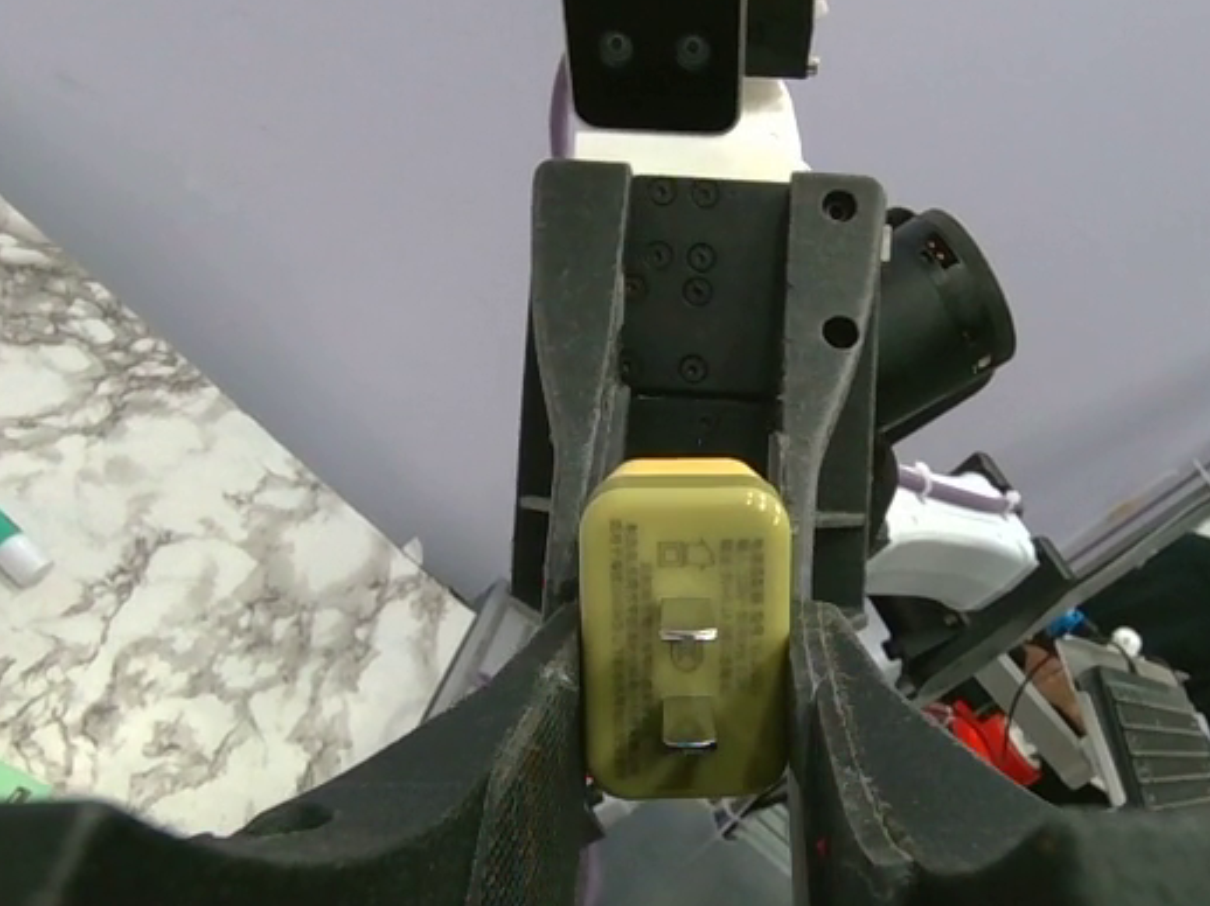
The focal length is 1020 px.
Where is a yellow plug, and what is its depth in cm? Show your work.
Position in the image: (687, 549)
Edge pixels: (685, 461), (685, 795)
Apparent size = 795 - 461 = 334 px
Physical size ≈ 4.4 cm
Distance = focal length * physical size / apparent size = 1020 * 4.4 / 334 = 13.4 cm
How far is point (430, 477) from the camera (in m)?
0.837
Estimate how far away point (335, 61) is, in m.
0.696
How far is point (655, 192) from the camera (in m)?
0.232
